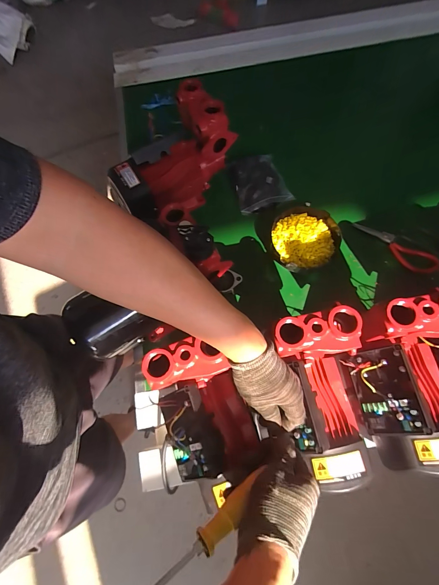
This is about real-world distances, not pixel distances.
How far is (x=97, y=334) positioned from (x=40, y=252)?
0.531ft

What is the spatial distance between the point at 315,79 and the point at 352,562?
1660mm

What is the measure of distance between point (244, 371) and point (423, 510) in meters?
1.275

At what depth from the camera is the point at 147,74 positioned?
0.801 metres

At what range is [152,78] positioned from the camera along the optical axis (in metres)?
0.799

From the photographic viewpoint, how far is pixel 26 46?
1.780 metres

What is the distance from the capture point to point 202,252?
383 millimetres

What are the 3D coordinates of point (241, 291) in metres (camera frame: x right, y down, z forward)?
(0.049, -0.003, 0.607)

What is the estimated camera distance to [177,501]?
1.087 metres

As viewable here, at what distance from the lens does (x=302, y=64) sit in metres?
0.768

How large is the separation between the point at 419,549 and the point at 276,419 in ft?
3.730

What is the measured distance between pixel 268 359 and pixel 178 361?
11.5cm

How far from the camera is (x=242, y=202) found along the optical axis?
635 mm

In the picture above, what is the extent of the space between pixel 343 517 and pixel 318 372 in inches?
43.16

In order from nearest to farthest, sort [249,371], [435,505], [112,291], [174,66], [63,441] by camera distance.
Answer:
[112,291] < [249,371] < [63,441] < [174,66] < [435,505]

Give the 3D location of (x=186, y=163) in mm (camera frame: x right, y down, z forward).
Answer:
(-69, -265, 563)

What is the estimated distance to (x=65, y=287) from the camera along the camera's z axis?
1373 millimetres

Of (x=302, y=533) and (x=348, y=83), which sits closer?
(x=302, y=533)

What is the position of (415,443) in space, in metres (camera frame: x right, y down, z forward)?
(0.273, 0.210, 0.382)

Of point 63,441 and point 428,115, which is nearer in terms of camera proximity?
point 63,441

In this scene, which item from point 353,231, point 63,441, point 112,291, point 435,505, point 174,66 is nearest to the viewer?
point 112,291

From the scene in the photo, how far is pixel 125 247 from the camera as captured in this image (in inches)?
9.73

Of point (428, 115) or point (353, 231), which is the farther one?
point (428, 115)
